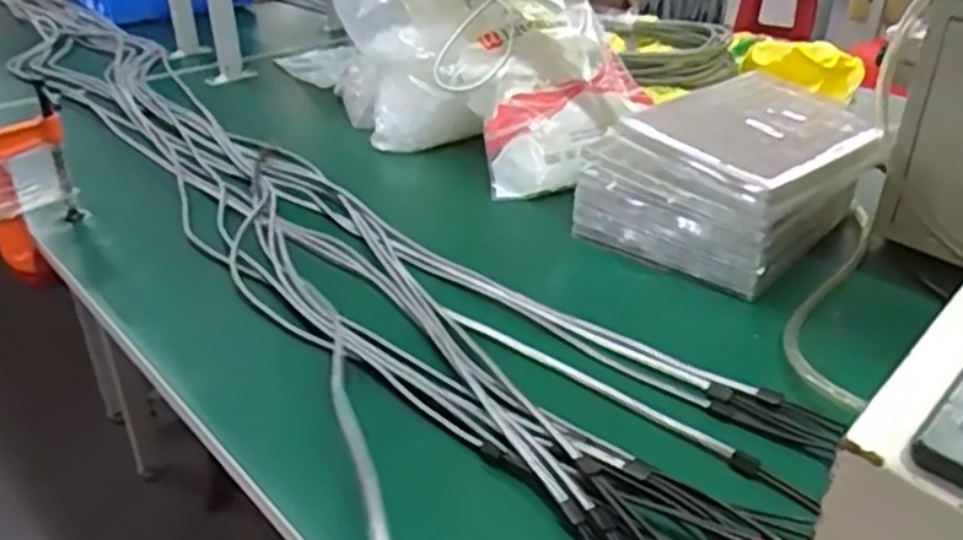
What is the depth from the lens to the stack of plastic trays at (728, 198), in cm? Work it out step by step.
Opposite edges: (608, 130), (842, 219)
True span parallel to the image plane ≈ 27.7 cm
Apparent span = sqrt((842 - 608)^2 + (219 - 130)^2) = 250 px
Focal length ≈ 810 px
Distance = focal length * true span / apparent span = 810 * 27.7 / 250 = 89.7 cm
